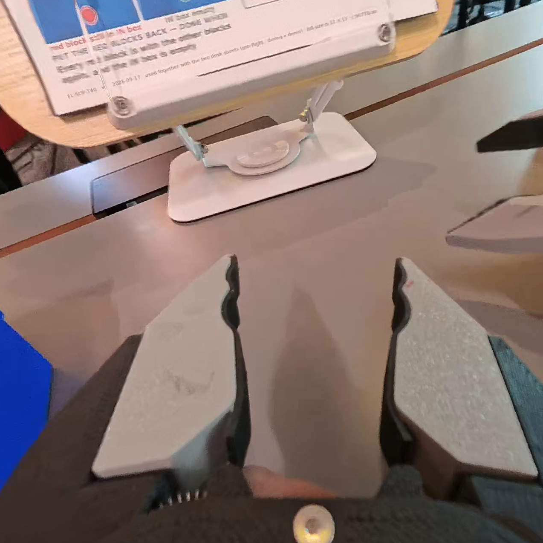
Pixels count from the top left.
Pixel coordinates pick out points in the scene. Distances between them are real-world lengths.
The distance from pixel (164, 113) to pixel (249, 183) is 134 millimetres.
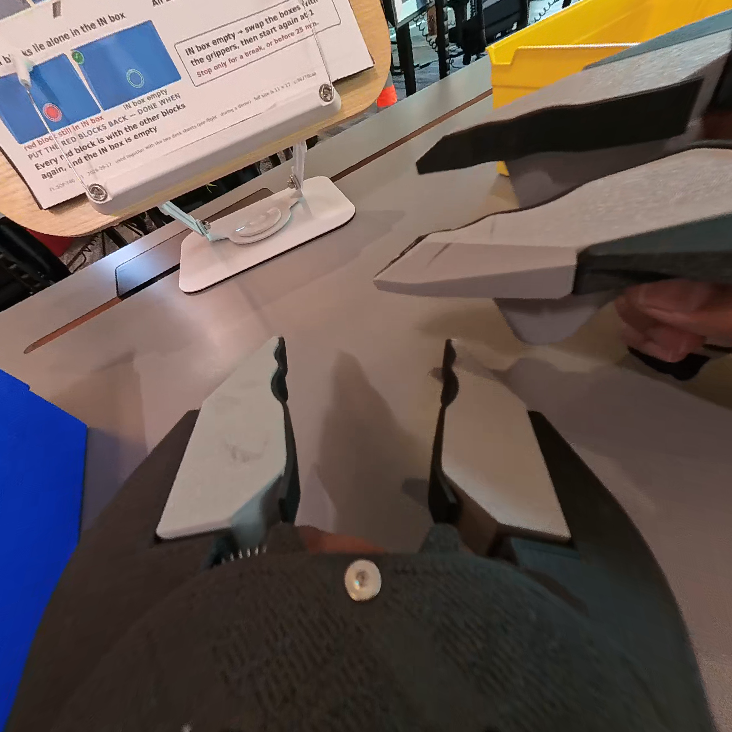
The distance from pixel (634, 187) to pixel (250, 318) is 280 millimetres.
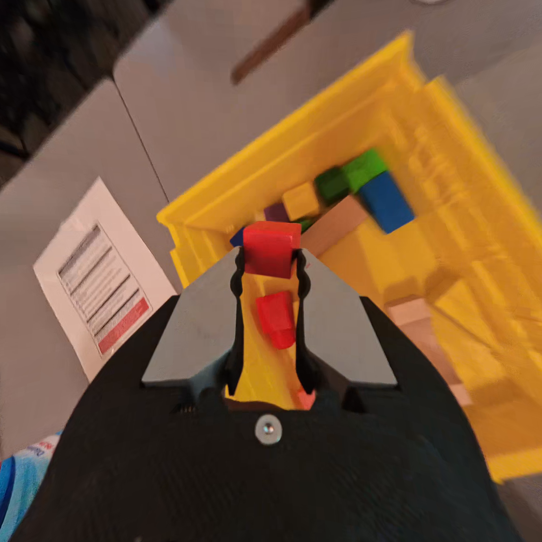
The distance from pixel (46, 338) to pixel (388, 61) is 583 millimetres.
